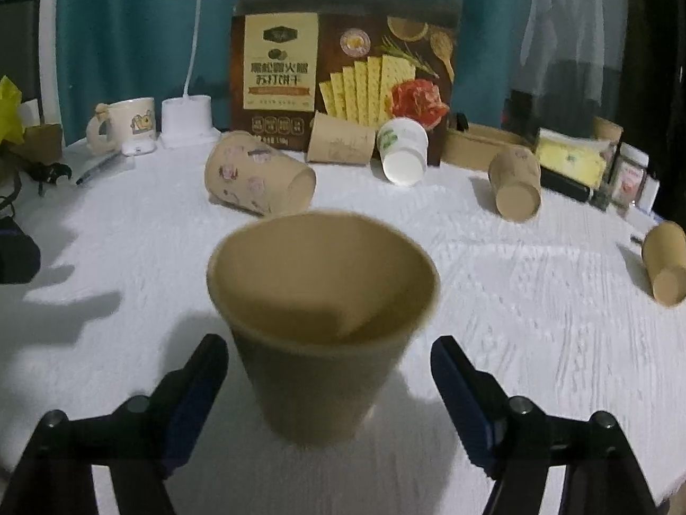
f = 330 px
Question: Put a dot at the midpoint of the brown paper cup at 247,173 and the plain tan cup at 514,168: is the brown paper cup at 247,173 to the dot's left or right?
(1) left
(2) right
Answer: 1

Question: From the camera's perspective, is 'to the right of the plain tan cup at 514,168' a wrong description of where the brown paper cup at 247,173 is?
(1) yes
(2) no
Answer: 1

